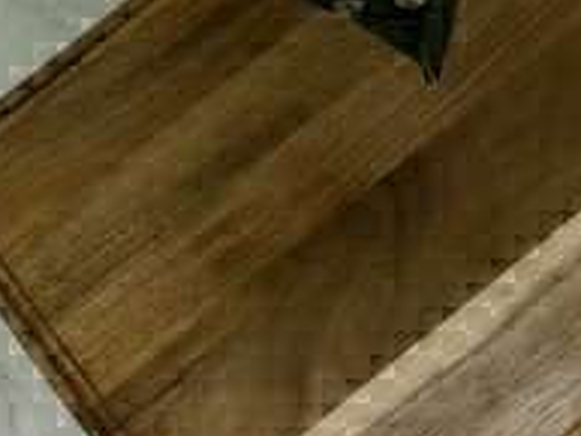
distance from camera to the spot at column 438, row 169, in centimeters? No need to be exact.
44 cm
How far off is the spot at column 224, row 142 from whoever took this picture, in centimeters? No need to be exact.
46 cm
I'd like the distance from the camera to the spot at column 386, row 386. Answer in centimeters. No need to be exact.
42 cm
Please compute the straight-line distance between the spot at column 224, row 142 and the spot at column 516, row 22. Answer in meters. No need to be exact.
0.15 m
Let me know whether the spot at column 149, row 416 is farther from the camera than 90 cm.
Nope
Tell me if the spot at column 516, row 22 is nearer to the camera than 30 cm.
Nope
